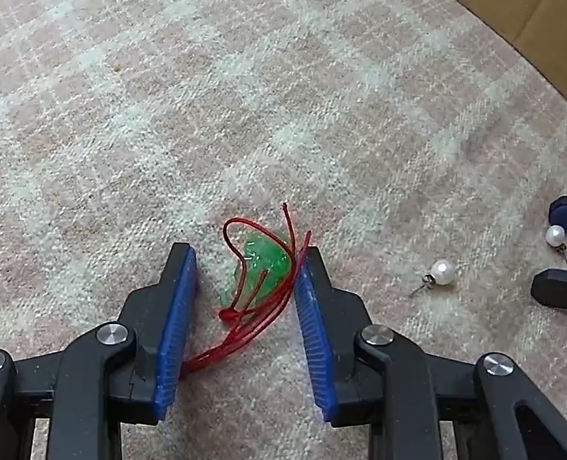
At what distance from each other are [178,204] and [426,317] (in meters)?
0.09

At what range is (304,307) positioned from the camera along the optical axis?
10.9 cm

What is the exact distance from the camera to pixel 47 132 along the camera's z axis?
0.13 meters

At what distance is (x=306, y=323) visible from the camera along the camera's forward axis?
0.10 m

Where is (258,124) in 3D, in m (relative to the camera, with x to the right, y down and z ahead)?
(-0.009, -0.038, 0.143)

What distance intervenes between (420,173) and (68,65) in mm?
147

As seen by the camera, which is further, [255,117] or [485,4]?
[485,4]

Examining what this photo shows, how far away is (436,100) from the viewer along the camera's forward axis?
0.16 m

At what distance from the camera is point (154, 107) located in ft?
0.46

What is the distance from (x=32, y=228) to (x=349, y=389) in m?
0.11

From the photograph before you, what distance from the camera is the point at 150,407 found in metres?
0.07

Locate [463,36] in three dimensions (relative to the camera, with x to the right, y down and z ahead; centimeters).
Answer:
(9.6, -9.4, 17.9)

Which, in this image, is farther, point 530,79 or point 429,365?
point 530,79

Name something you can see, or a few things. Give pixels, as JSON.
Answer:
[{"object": "red cord", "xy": [261, 266]}]

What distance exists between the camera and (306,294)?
0.346 feet

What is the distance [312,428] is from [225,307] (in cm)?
4.5

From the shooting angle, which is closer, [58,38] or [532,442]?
[532,442]

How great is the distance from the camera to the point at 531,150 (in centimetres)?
15.9
